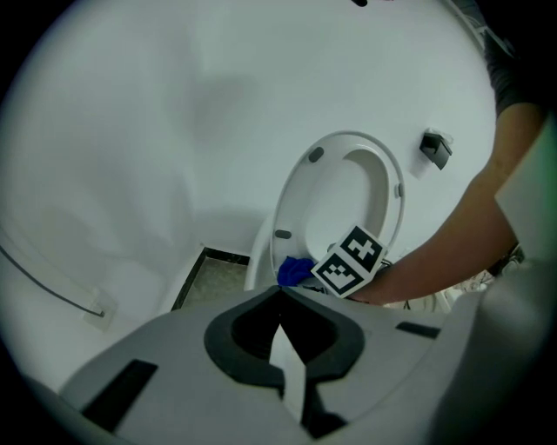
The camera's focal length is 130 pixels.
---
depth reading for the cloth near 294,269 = 11.8 inches
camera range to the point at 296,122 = 16.6 inches
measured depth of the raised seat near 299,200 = 11.0 inches
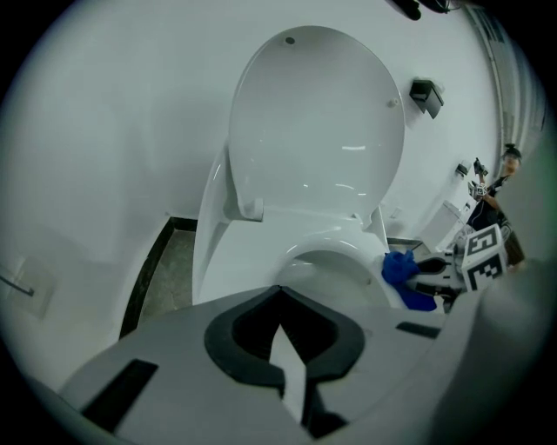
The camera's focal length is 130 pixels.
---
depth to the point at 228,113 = 13.8 inches
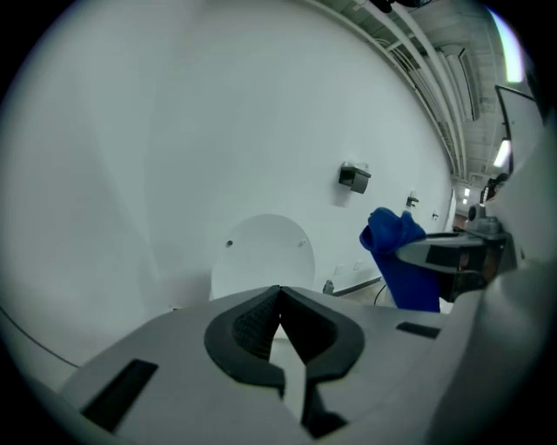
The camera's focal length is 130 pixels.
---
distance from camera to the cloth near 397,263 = 4.6 inches
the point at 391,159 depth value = 33.0 inches
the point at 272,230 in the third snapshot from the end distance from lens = 11.7 inches
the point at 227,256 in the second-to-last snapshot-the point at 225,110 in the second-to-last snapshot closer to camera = the point at 227,256 in the second-to-last snapshot
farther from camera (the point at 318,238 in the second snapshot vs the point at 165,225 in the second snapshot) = the point at 165,225 in the second snapshot
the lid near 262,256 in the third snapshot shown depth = 16.4 inches
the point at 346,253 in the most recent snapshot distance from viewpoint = 36.9 inches
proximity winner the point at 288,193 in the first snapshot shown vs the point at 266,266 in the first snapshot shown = the point at 288,193 in the first snapshot shown
